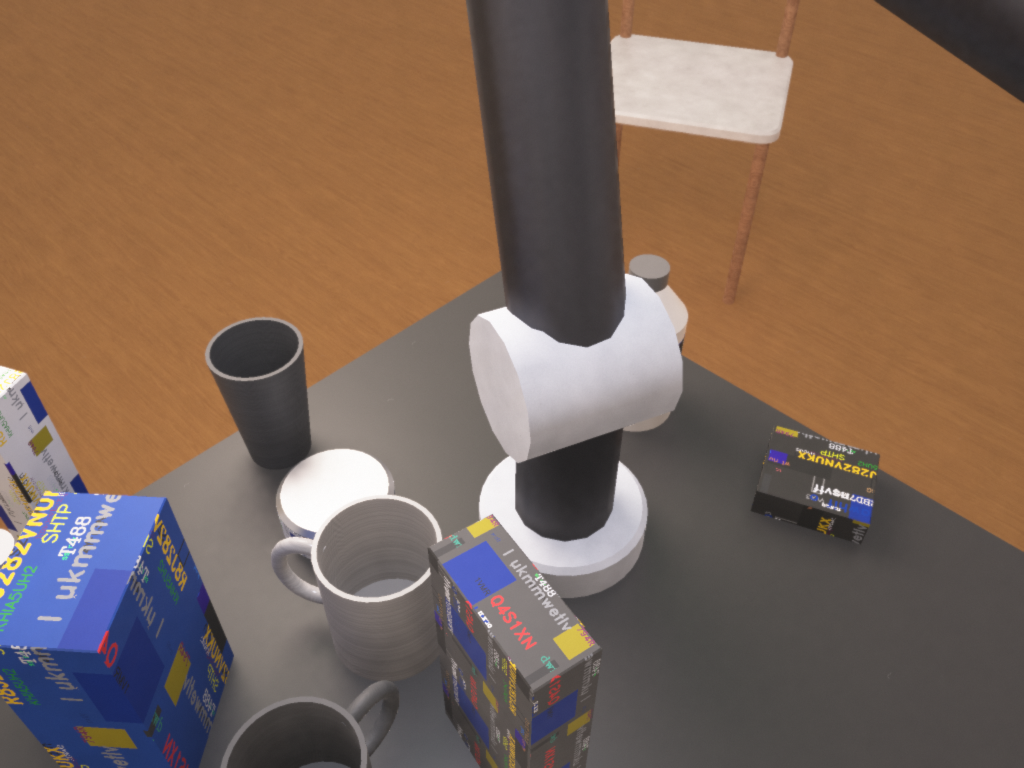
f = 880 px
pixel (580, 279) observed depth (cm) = 47.6
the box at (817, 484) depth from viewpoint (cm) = 65.3
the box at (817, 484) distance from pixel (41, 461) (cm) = 52.9
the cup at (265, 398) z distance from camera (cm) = 63.2
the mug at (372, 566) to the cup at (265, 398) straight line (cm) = 14.3
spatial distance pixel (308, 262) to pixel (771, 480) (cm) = 182.2
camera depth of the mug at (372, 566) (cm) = 60.4
